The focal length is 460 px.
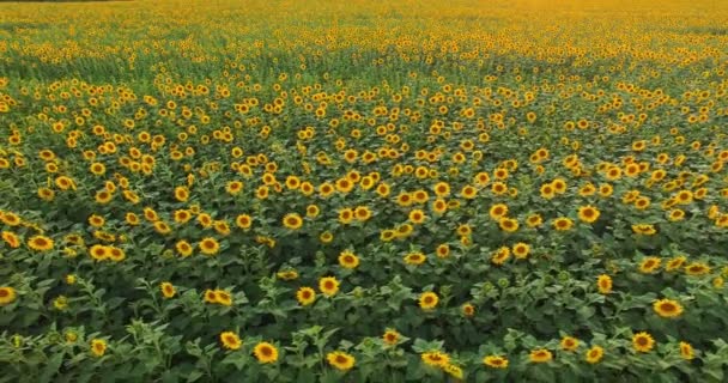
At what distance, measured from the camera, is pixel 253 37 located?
48.1 ft

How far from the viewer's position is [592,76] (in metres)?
11.2

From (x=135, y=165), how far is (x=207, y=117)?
180 cm

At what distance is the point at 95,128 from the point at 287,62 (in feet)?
22.6

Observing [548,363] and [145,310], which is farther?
[145,310]

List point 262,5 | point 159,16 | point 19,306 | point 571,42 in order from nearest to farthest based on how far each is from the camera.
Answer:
1. point 19,306
2. point 571,42
3. point 159,16
4. point 262,5

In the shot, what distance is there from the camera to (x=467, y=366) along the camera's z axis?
260 cm

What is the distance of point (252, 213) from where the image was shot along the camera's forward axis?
4.30 metres

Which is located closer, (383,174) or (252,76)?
(383,174)

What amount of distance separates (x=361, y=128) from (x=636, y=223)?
12.1ft

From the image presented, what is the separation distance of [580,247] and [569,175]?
130 centimetres

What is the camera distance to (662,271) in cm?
335

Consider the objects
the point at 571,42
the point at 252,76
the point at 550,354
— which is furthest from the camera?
the point at 571,42

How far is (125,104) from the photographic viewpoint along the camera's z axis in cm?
715

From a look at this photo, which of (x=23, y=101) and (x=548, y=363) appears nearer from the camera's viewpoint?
(x=548, y=363)

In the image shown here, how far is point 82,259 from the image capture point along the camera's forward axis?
11.8ft

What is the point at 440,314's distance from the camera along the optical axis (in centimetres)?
313

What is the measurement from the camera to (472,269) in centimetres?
337

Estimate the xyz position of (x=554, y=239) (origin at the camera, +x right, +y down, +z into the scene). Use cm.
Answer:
(151, 38, 363)

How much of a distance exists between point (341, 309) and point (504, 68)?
10.1m

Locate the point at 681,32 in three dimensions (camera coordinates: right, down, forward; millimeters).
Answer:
(12668, -6322, 18312)

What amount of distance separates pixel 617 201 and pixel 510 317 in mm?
1853

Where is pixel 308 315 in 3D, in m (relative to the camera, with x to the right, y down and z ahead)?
(-0.40, 0.88, 3.28)
